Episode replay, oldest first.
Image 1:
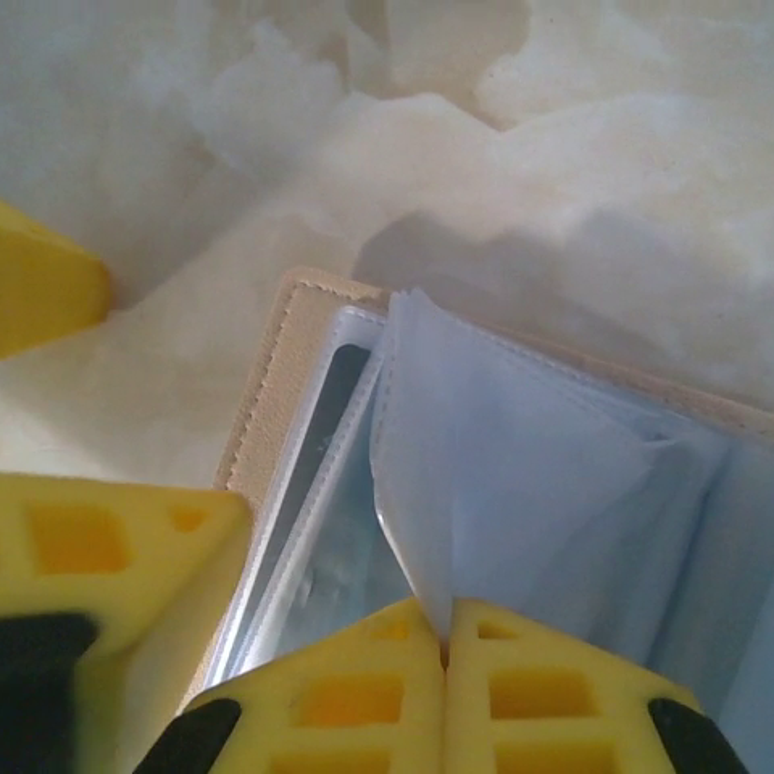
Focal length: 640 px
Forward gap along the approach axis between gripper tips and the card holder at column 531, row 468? 1.0 in
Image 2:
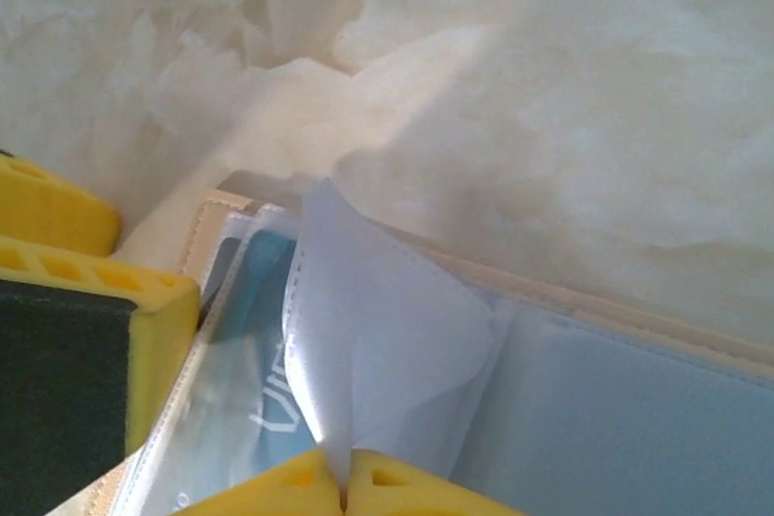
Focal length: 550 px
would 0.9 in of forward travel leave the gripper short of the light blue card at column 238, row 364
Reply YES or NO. YES
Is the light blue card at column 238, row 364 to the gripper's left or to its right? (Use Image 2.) left
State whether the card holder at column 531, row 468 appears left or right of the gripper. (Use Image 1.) right
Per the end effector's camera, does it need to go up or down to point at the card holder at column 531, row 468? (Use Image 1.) up
